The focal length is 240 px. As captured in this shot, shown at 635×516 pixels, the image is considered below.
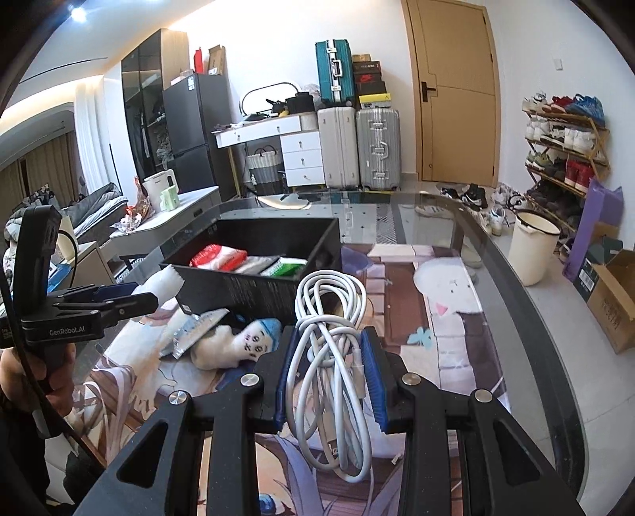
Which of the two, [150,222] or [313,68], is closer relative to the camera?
[150,222]

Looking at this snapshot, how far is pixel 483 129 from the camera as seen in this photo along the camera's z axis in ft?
5.756

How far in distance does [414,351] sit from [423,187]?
7.196ft

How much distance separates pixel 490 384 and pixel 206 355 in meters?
0.243

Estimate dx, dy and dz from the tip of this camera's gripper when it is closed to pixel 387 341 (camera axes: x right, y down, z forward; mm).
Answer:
(52, 24, 84)

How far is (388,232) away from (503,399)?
0.319 m

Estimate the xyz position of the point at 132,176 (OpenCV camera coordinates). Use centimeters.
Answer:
(-250.4, -125.7, 213.6)

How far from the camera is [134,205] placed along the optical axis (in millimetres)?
1036

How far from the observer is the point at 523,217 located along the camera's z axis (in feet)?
2.632

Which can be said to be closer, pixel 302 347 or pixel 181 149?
pixel 302 347

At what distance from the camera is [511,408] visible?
132mm

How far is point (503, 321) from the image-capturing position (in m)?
0.208

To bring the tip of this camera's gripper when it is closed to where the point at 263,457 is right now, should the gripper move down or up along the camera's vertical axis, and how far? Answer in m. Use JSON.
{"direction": "down", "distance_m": 0.091}

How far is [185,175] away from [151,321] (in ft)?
8.135

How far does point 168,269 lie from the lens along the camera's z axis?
18.3 centimetres

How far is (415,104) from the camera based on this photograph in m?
1.792

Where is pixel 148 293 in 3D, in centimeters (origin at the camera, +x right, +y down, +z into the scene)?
(-15.7, 1.6, 16.9)

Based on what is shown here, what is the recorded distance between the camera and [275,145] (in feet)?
6.567

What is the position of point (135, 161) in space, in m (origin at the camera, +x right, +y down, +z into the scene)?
(-2.390, -1.399, 2.042)

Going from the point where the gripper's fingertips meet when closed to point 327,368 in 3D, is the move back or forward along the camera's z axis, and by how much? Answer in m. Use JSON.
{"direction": "back", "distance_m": 0.020}

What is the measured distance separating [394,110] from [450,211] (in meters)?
1.559

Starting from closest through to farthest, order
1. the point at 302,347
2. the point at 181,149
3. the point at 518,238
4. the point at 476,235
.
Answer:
the point at 302,347 → the point at 476,235 → the point at 518,238 → the point at 181,149

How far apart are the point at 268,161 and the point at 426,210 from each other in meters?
1.901

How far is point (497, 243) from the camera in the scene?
113.6cm

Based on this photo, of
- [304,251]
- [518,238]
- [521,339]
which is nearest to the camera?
[521,339]

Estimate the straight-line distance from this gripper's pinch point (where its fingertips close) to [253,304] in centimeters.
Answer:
10.3

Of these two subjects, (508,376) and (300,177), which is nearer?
(508,376)
